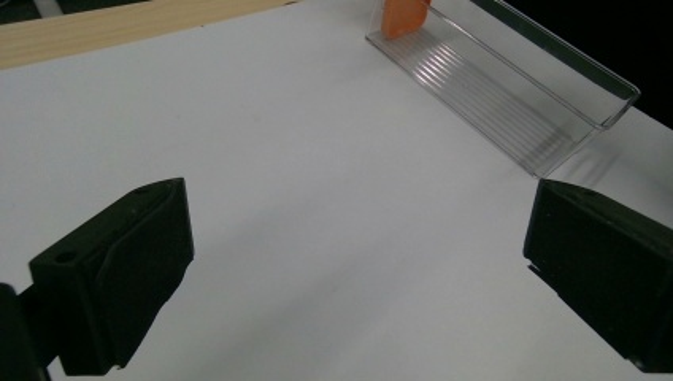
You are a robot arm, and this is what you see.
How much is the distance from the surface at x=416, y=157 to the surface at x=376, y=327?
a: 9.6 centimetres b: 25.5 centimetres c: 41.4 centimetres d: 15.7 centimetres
d

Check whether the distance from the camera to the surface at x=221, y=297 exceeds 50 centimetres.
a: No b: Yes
a

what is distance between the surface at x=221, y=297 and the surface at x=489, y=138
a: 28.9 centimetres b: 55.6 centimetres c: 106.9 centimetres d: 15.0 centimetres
a

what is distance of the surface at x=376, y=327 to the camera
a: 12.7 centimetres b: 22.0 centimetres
b

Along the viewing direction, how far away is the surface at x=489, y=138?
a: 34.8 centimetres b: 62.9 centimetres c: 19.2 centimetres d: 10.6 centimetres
a

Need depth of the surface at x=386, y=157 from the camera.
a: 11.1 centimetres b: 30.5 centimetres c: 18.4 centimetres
b

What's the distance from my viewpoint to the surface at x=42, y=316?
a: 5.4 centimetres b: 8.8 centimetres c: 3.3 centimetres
a

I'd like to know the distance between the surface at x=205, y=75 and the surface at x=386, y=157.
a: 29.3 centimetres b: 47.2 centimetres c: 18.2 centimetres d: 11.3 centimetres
c

